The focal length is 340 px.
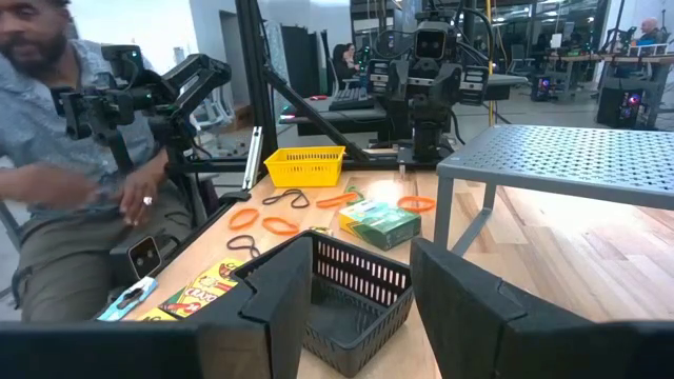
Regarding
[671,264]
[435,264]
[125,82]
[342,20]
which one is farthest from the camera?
[342,20]

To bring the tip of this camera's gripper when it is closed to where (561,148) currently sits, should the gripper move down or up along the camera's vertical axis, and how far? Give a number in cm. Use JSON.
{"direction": "up", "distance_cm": 6.3}

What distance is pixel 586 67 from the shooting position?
162.21 inches

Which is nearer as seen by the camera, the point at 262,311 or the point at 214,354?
the point at 214,354

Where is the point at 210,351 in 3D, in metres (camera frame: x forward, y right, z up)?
(0.038, -0.014, -0.018)

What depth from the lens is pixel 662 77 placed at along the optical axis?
3.339m

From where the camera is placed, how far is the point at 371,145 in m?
0.964

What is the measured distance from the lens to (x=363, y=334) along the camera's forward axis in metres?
0.248

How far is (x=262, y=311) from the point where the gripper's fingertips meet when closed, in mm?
54

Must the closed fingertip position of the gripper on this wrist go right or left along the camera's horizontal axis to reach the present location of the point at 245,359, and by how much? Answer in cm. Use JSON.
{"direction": "left", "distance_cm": 2.3}

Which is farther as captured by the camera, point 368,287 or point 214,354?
point 368,287

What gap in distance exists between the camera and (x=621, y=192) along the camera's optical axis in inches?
10.02

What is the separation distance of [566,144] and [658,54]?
441.7 centimetres

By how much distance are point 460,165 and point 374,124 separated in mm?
832

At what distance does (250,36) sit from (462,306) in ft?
2.464

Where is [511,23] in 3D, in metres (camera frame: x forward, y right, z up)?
(4.122, 2.156, 2.047)

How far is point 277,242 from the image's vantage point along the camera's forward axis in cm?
49.2

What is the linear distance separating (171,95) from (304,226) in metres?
0.469

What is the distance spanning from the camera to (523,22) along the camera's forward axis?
408.6cm

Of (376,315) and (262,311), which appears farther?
(376,315)

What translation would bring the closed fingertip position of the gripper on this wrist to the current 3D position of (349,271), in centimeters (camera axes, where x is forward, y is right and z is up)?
(25.9, 0.5, -6.7)

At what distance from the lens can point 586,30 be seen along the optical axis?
12.769ft

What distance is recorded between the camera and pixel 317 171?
0.678 m

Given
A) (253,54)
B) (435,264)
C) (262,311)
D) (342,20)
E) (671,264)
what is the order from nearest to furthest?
(262,311), (435,264), (671,264), (253,54), (342,20)

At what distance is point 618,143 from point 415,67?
0.941ft

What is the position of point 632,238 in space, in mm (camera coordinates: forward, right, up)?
(436, 385, -60)

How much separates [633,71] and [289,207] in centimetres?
454.3
